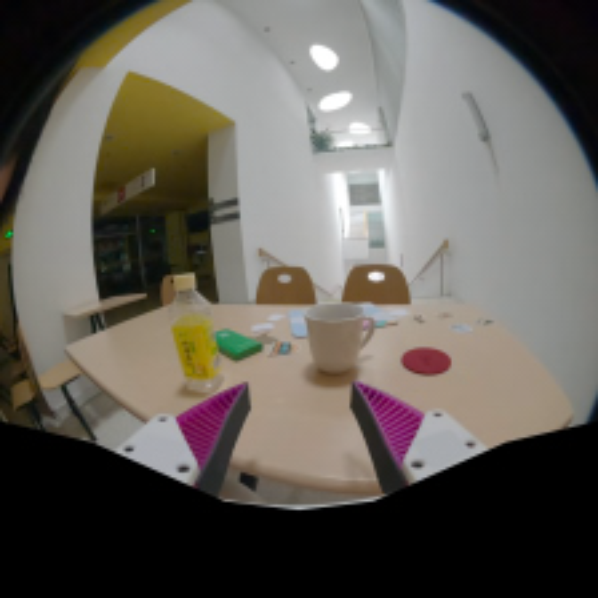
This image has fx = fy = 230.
Check whether the distance from the camera to point <145, 140> is below 100 centimetres.
Options: No | Yes
No
How far off is point <286, 217> from whoever took this picture?
Options: 754 centimetres | 487 centimetres
487 centimetres
Along the viewing direction, how far away is point <180, 137>?
Options: 548 centimetres | 290 centimetres
290 centimetres
Straight-line distance, point <286, 217> to point <150, 214>?
Options: 1247 centimetres | 604 centimetres
604 centimetres
Which one is deeper in the image, point <457, 252> or point <415, 180>?
Options: point <457, 252> | point <415, 180>
point <415, 180>
Which of point <236, 190> and point <150, 214> is the camera farther from?
Options: point <236, 190> | point <150, 214>
point <150, 214>
